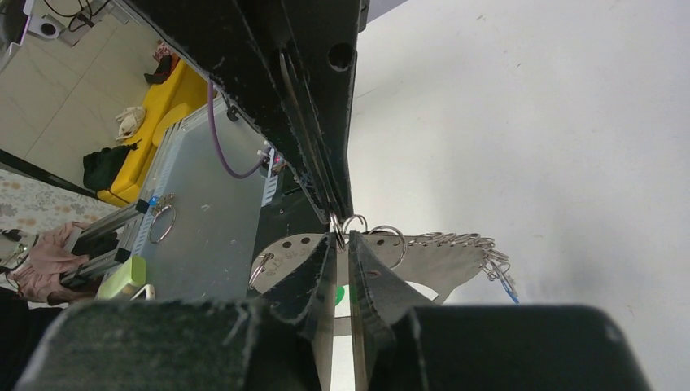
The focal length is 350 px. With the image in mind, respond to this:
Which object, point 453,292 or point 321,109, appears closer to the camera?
point 321,109

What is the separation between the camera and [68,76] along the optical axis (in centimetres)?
239.5

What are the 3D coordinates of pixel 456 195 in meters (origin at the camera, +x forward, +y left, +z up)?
(0.382, -0.120, 0.003)

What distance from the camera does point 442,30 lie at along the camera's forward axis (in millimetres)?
541

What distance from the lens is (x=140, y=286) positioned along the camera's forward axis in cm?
62.6

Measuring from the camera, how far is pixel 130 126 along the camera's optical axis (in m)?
2.530

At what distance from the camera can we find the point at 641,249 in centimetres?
26.8

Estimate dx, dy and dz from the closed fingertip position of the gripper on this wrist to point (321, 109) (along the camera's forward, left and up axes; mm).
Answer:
(-34, 6, 47)

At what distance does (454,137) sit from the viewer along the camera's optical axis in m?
0.424

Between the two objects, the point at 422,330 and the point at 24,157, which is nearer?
the point at 422,330

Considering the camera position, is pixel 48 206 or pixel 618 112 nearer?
pixel 618 112

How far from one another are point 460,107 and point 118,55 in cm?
320.6

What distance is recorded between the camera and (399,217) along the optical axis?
0.408 metres

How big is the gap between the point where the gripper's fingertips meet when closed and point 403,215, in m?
0.267

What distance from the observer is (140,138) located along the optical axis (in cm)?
242.9

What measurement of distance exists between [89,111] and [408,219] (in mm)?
2863

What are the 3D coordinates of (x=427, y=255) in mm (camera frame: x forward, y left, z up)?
(189, -44, -31)

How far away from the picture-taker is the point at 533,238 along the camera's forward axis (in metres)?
0.315

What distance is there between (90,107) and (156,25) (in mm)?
3030

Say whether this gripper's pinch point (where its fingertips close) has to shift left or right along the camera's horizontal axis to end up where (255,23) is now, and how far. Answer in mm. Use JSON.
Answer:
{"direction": "left", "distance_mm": 23}

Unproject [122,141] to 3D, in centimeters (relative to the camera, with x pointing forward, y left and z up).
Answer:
(254.8, 163.2, 41.8)

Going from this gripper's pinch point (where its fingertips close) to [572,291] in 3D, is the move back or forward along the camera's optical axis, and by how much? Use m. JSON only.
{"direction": "forward", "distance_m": 0.129}

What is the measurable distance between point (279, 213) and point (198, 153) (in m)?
0.379

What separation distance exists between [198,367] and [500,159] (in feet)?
1.288

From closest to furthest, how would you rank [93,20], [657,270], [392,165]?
1. [657,270]
2. [392,165]
3. [93,20]

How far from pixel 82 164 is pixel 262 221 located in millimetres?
2430

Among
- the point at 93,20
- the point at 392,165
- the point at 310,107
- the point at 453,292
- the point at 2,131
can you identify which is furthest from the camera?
the point at 2,131
